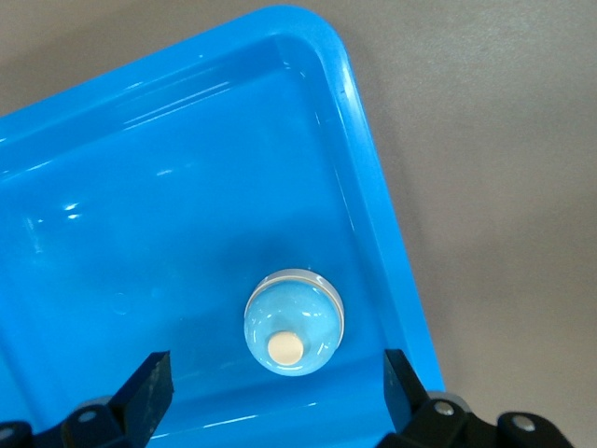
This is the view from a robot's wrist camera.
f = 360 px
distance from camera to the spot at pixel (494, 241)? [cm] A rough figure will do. Around 22 cm
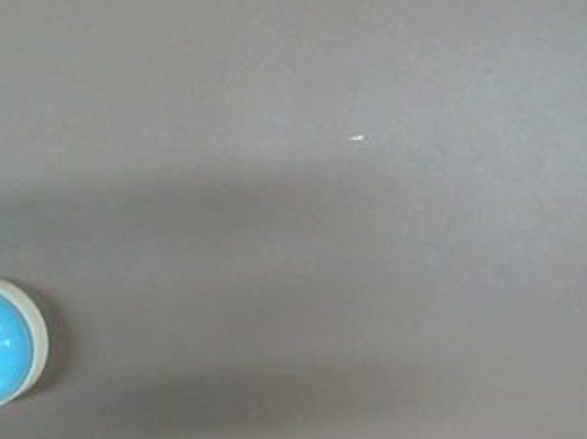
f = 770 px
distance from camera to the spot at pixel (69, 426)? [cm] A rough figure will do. Around 40 cm
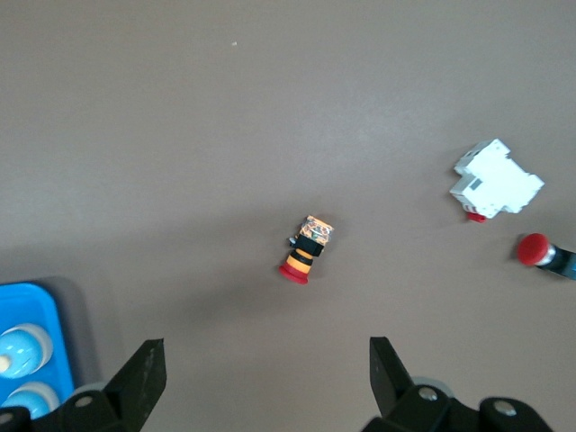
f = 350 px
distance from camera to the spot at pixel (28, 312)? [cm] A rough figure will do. Around 45 cm
